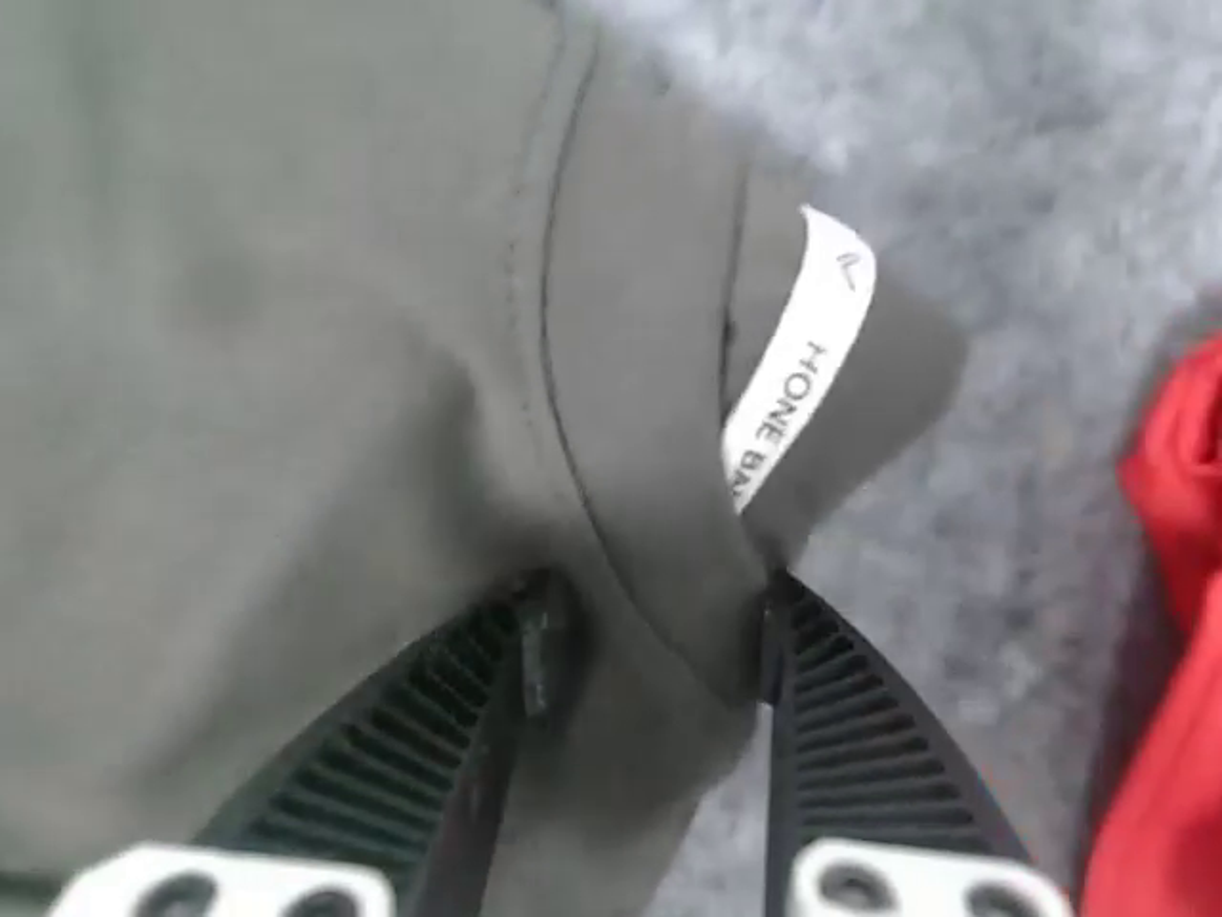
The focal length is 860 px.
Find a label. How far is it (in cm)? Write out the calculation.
Location: (793, 365)
Opposite edges: (749, 502), (846, 227)
Apparent size = √((846 - 749)² + (502 - 227)²) = 292 px
Real size ≈ 4.1 cm
Depth = focal length · real size / apparent size = 860 · 4.1 / 292 = 12.1 cm
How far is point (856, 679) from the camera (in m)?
0.101
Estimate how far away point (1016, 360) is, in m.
0.128
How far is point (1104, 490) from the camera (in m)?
0.134
